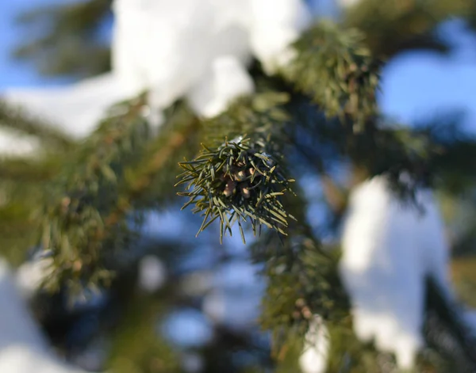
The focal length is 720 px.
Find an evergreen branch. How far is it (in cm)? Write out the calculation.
Position in the image: (103, 196)
Endpoints: (52, 288), (143, 100)
Apparent span = sqrt((143 - 52)^2 + (288 - 100)^2) = 209 px
True span ≈ 9.0 cm
Depth = focal length * true span / apparent span = 720 * 9.0 / 209 = 31.0 cm
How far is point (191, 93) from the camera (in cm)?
33.1
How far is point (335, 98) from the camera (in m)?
0.290
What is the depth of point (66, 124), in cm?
43.8
